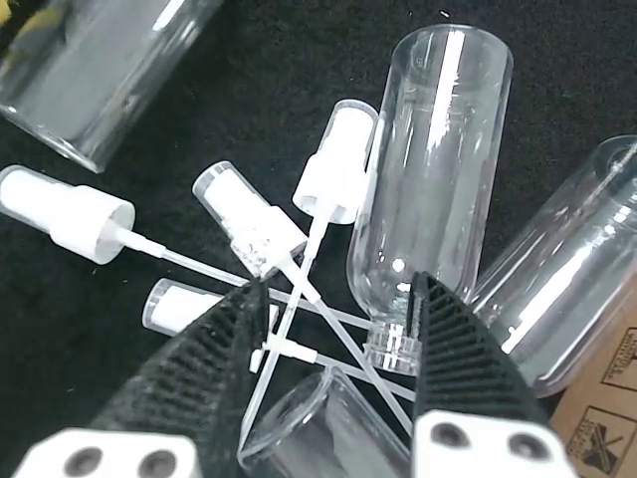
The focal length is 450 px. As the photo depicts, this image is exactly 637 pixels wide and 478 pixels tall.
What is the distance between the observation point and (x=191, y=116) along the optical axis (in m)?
0.192

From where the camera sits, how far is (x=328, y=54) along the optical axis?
0.199 metres

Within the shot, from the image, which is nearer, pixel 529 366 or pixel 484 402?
pixel 484 402

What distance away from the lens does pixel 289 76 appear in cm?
19.6

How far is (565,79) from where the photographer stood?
0.204m

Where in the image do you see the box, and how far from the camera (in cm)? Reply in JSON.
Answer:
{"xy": [609, 399], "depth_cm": 15.6}

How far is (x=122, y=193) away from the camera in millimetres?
185

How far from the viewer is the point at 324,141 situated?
182 mm

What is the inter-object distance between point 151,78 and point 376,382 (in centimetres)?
15.1

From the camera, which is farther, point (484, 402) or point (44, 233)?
point (44, 233)

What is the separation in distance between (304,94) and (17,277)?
0.135m

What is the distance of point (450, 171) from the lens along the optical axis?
0.495ft

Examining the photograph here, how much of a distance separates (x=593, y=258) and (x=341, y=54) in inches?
5.12

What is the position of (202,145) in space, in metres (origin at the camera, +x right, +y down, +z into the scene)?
(-0.046, -0.037, 0.189)

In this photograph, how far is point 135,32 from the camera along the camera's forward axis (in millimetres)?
183

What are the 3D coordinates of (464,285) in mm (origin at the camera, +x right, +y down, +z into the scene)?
(50, 17, 151)

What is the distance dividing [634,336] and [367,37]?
16.0 centimetres
